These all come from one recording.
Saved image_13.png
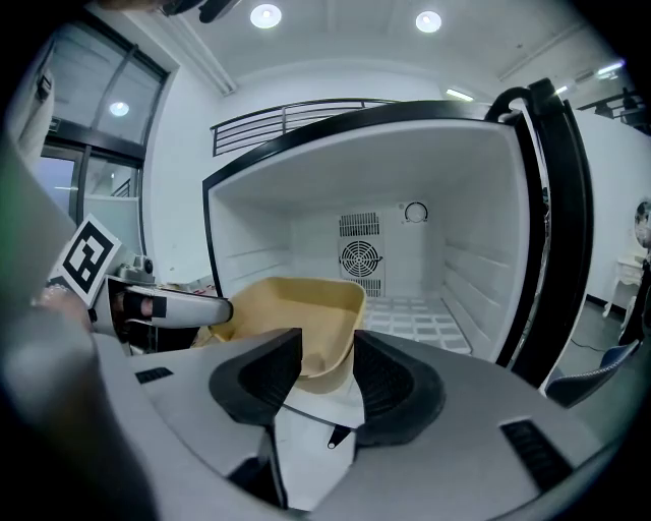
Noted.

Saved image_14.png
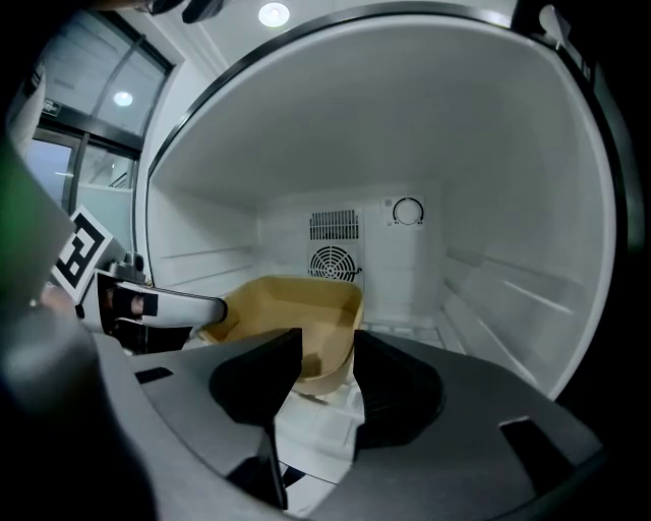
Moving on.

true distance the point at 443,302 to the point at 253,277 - 35.1 centimeters.
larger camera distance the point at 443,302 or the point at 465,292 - The point at 443,302.
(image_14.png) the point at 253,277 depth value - 31.6 centimeters.
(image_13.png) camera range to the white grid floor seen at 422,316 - 23.4 centimeters.
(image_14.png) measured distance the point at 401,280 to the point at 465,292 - 10.5 centimeters.
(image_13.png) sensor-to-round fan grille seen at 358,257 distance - 33.0 centimeters.
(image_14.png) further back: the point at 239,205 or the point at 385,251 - The point at 239,205.
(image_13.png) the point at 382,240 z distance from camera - 31.6 centimeters.
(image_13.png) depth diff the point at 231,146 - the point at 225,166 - 221.0 centimeters.
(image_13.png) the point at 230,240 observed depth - 23.5 centimeters.
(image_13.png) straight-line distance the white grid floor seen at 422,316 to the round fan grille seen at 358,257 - 17.2 centimeters.
